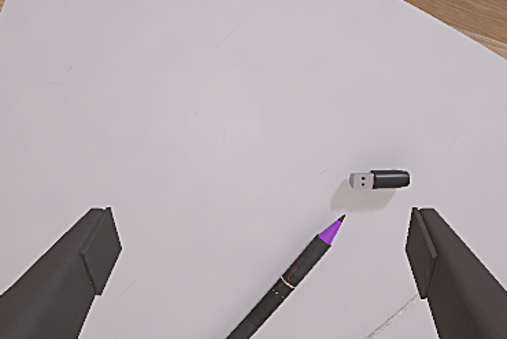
Input: Sideways move to line up with the plug at x=380, y=179, please. Report lengths in cm. Tell me briefly.
Output: That's 6.0cm to the right.
Input: Determine the axial distance between the fingertips and the plug at x=380, y=179. Report lengths in cm. Tell me briefly.
Output: About 10.0cm along the axis.
Input: Estimate how much forward motion is left before the fingertips draw level with the pen at x=265, y=306. Report lengths in cm. Tell me briefly.
Output: Looks like 6.7cm.
Input: How much does the wrist need to advance for the fingertips to be even with the surface at x=119, y=320? Report lengths in cm. Tell me briefly.
Output: 5.7cm forward.
Input: What's the left-right separation from the fingertips to the surface at x=119, y=320? Report lengths in cm. Tell me briefly.
Output: Around 9.3cm to the left.
